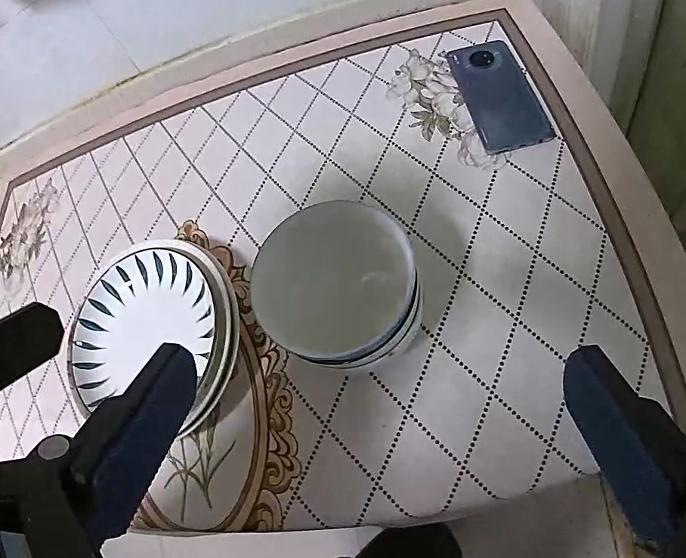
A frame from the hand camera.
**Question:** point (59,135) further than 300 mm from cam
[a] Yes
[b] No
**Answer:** a

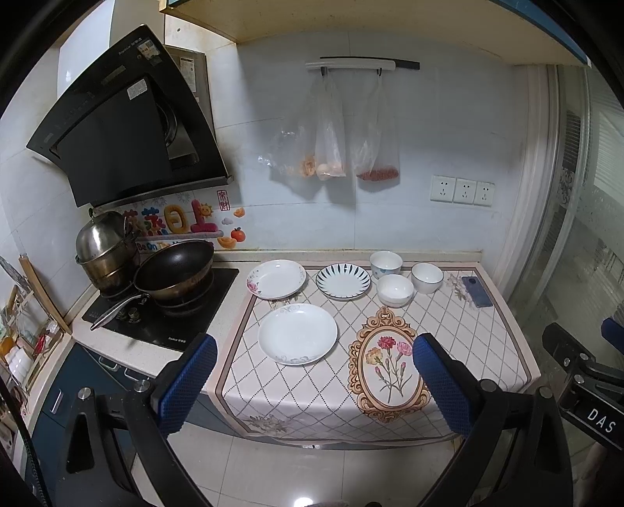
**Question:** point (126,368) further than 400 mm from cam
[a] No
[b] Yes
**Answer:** b

